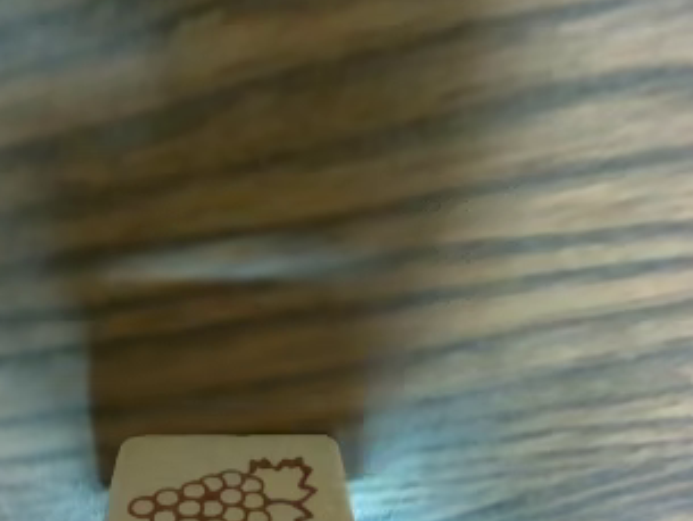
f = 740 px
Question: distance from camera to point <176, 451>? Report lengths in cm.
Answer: 9.5 centimetres.

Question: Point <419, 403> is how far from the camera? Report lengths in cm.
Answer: 10.0 centimetres.

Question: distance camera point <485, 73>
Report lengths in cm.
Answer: 8.2 centimetres.

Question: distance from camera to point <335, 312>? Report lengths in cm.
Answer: 9.2 centimetres.

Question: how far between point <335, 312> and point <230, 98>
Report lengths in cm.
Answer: 2.9 centimetres.

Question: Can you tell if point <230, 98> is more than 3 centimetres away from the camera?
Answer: Yes.

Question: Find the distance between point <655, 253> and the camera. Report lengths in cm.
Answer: 9.5 centimetres.

